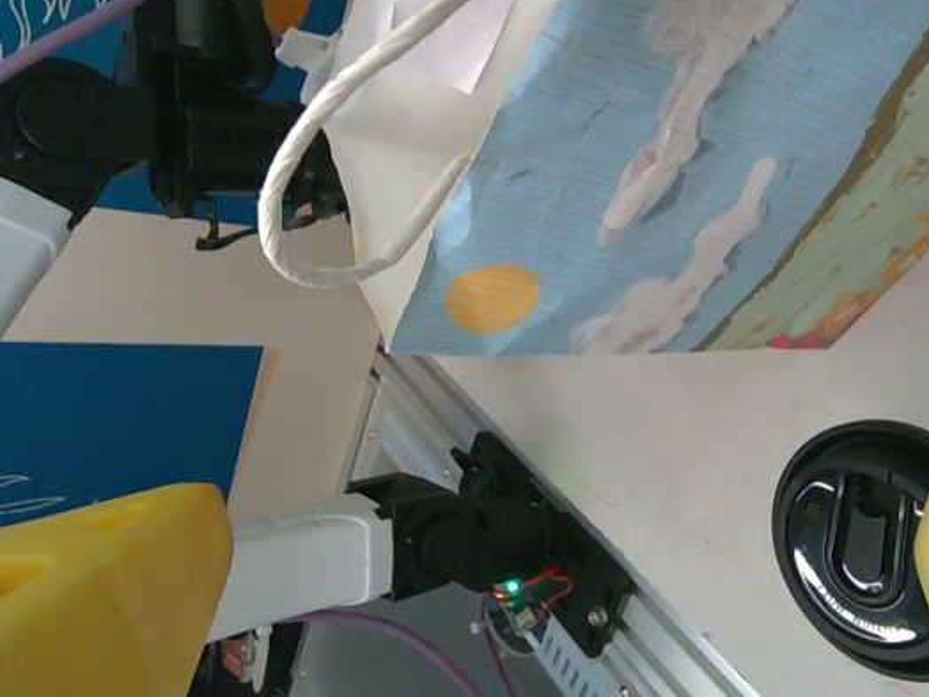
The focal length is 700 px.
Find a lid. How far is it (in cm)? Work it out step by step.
Pixel: (853, 492)
Endpoints: (853, 656), (887, 423)
Size in pixels = √((887 − 853)² + (656 − 423)²) = 235 px
Actual size ≈ 8.3 cm
Depth = focal length × actual size ÷ size in pixels = 700 × 8.3 ÷ 235 = 24.7 cm
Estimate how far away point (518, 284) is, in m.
0.212
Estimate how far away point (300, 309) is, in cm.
70.3
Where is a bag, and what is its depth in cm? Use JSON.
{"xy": [731, 112], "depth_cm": 20.0}
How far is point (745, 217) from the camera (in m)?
0.236
